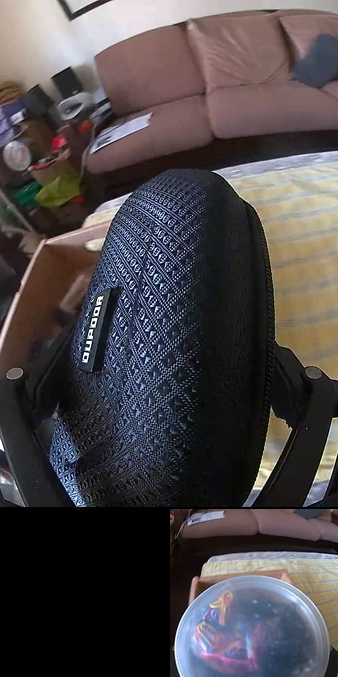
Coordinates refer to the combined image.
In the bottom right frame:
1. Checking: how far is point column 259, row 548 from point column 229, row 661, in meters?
approximately 1.038 m
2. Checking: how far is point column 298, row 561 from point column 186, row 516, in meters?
approximately 0.925 m
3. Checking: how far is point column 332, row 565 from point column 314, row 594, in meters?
approximately 0.274 m
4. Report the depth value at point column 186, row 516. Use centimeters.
approximately 75.2 cm
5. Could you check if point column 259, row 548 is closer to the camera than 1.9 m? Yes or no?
yes
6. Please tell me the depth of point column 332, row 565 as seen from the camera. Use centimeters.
approximately 51.9 cm
